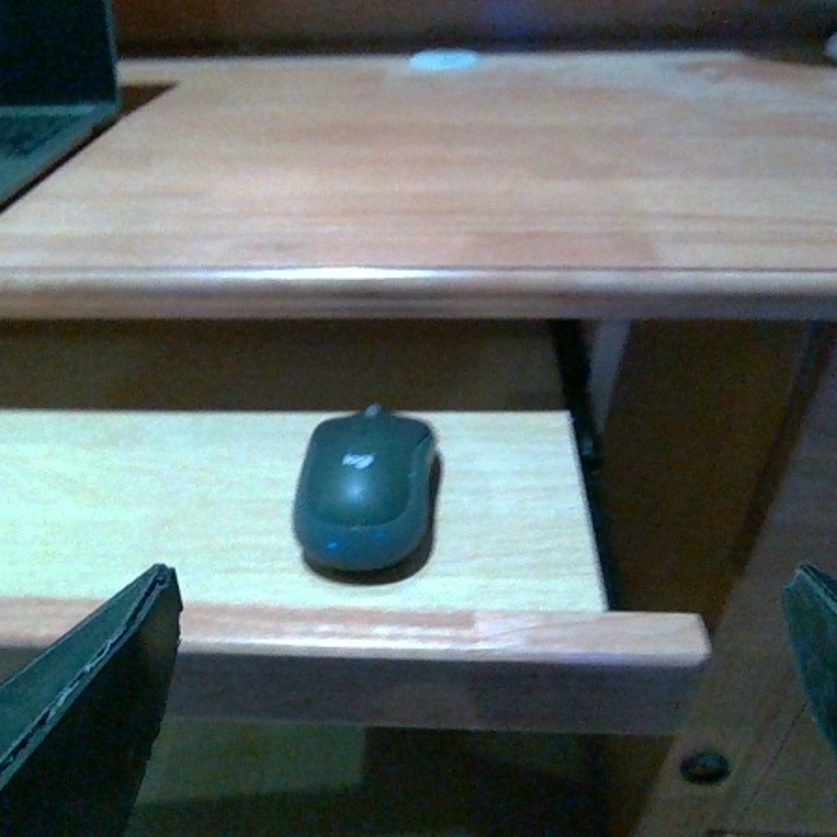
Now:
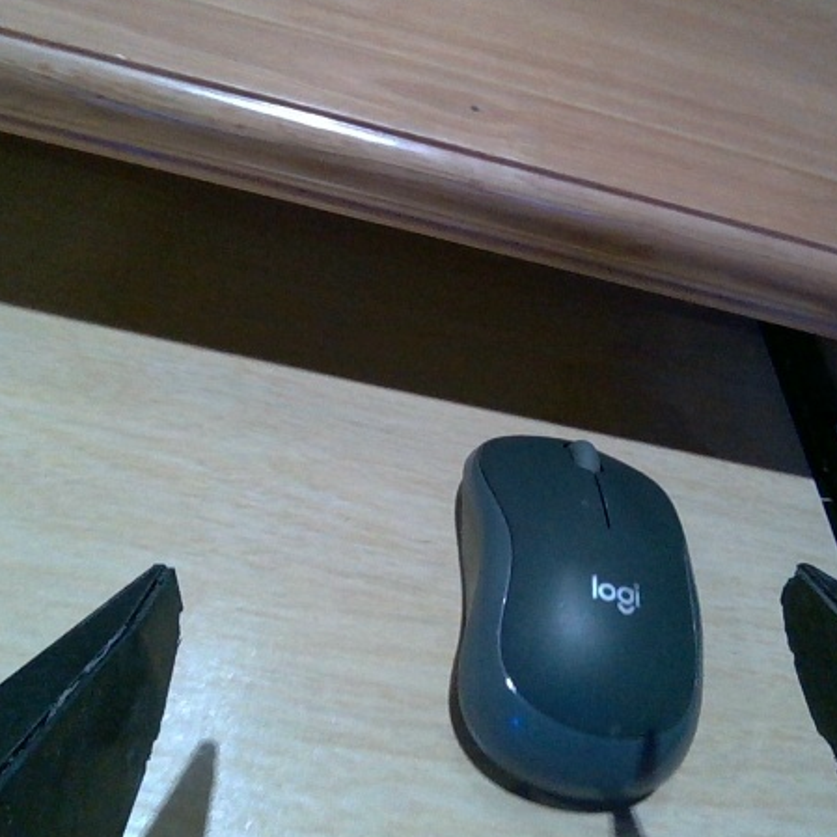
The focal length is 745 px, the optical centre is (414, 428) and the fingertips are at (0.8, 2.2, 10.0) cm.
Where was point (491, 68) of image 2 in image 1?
[297, 224]
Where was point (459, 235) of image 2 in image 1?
[279, 312]
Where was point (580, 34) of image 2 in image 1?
[363, 191]
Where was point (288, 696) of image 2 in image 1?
[214, 556]
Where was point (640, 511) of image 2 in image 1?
[387, 426]
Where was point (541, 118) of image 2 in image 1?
[317, 242]
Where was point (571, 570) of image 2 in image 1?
[340, 459]
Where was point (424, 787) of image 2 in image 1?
[282, 583]
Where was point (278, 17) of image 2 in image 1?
[182, 228]
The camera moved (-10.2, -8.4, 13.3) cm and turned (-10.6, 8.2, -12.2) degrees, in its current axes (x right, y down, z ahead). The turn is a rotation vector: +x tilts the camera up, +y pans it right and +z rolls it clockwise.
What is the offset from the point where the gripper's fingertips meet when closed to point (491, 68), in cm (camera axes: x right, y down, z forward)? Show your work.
Match in image 1: (297, 224)
Lens distortion: small
Corrected for the turn = (297, 224) rotated by (10.6, -8.2, 12.2) degrees = (239, 23)
Shift in x = 239 - 491 = -252 px
Pixels from centre = 239 - 414 = -175 px
Depth = (focal length · move right - pixels from centre · move ahead) / shift = (745 · (-10.2) - (-175) · 13.3) / (-252) = (-7599 - (-2327.5)) / (-252) = -5271.5 / (-252) = 20.9 cm
Right of the camera = (x - centre x) · depth / focal length = (491 - 414) · 20.9 / 745 = 2.2 cm
Down from the camera = (y - centre y) · depth / focal length = (68 - 428) · 20.9 / 745 = -10.1 cm
Offset = (right, down, depth) - fingertips = (2.2, -10.1, 20.9) - (0.8, 2.2, 10.0) = (1.4, -12.3, 10.9) cm
Would closing now pinch that exact spot? no
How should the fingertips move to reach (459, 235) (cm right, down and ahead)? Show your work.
Match in image 1: (279, 312)
Lens distortion: small
Corrected for the turn = (279, 312) rotated by (10.6, -8.2, 12.2) degrees = (201, 118)
Shift in x = 201 - 459 = -258 px
Pixels from centre = 201 - 414 = -213 px
Depth = (focal length · move right - pixels from centre · move ahead) / shift = (745 · (-10.2) - (-213) · 13.3) / (-258) = (-7599 - (-2832.9)) / (-258) = -4766.1 / (-258) = 18.5 cm
Right of the camera = (x - centre x) · depth / focal length = (459 - 414) · 18.5 / 745 = 1.1 cm
Down from the camera = (y - centre y) · depth / focal length = (235 - 428) · 18.5 / 745 = -4.8 cm
Offset = (right, down, depth) - fingertips = (1.1, -4.8, 18.5) - (0.8, 2.2, 10.0) = (0.3, -7.0, 8.5) cm
Would closing now pinch that exact spot? no
